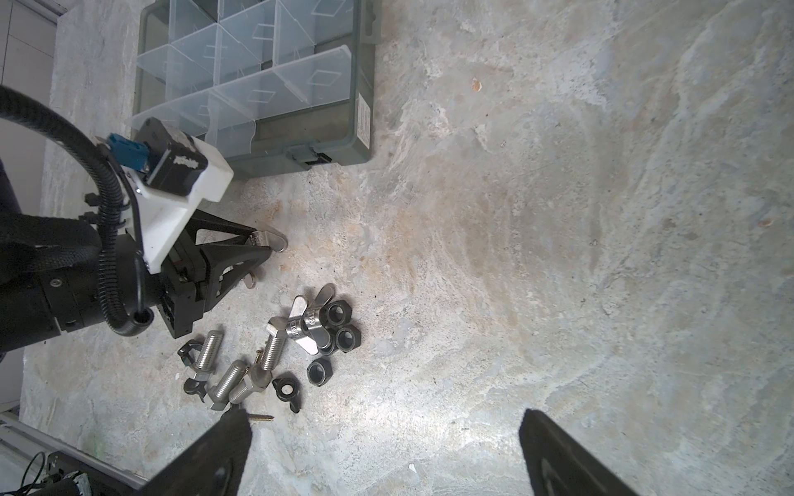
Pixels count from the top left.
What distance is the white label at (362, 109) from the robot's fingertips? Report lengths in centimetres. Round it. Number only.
22

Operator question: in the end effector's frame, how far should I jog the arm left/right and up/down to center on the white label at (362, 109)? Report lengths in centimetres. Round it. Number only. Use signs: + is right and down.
(-2, -9)

